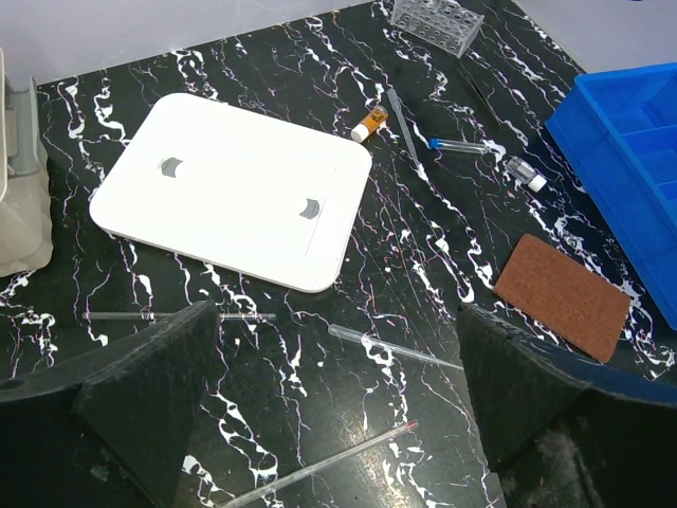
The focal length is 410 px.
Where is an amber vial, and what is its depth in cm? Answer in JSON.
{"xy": [370, 122], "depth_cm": 57.3}
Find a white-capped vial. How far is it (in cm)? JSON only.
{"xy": [524, 175], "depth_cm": 55.7}
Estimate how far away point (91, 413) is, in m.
0.075
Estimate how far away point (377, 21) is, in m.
0.686
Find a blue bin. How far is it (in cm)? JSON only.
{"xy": [624, 138], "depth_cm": 55.3}
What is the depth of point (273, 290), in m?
0.462
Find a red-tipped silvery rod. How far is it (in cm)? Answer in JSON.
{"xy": [326, 463], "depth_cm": 39.3}
